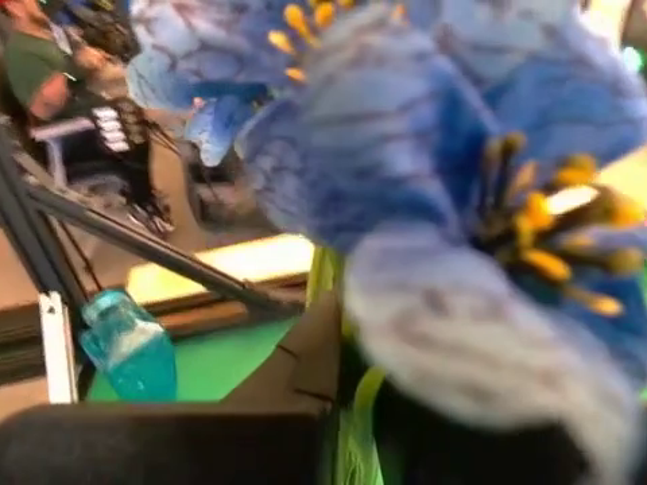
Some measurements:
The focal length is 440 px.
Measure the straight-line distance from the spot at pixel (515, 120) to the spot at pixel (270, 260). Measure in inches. 21.8 inches
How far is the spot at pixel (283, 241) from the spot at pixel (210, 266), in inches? 8.0 inches
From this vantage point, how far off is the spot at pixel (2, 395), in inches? 18.7 inches
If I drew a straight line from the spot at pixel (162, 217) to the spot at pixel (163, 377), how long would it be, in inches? 69.3 inches
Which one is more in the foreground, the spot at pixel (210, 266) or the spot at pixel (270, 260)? The spot at pixel (210, 266)
